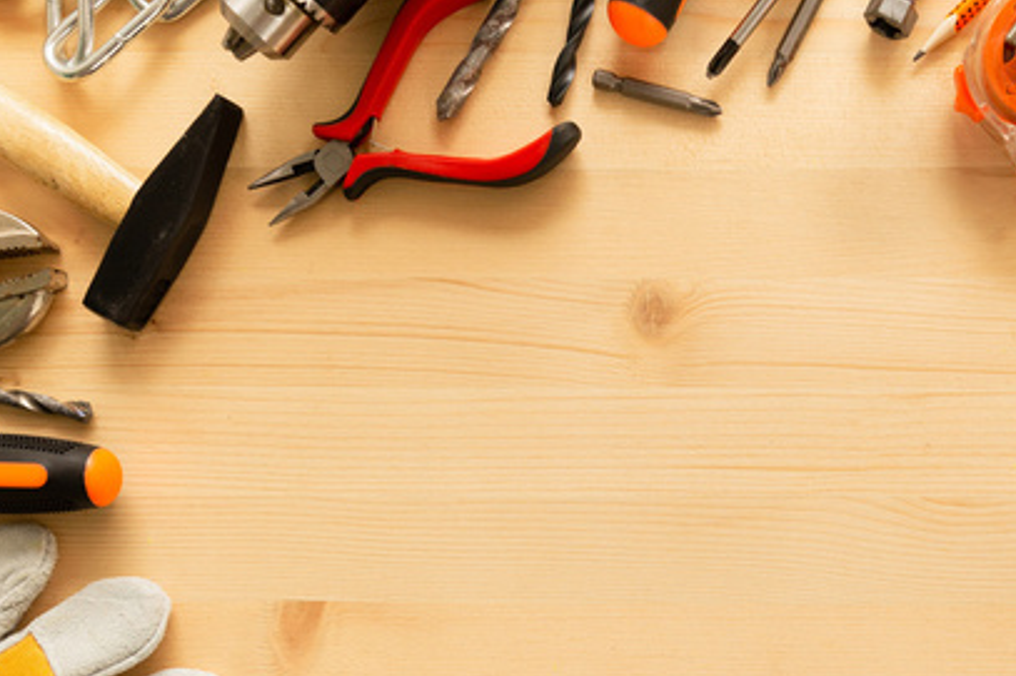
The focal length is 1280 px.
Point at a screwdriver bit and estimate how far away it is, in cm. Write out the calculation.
Position in the image: (655, 93)
Edge pixels: (592, 76), (720, 111)
Apparent span = sqrt((720 - 592)^2 + (111 - 76)^2) = 133 px
Actual span ≈ 5.1 cm
Depth = focal length * actual span / apparent span = 1280 * 5.1 / 133 = 49.1 cm
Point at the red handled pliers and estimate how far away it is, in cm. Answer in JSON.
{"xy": [378, 96], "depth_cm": 48.9}
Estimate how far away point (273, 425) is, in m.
0.498
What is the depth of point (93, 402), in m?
0.499
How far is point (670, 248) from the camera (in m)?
0.501
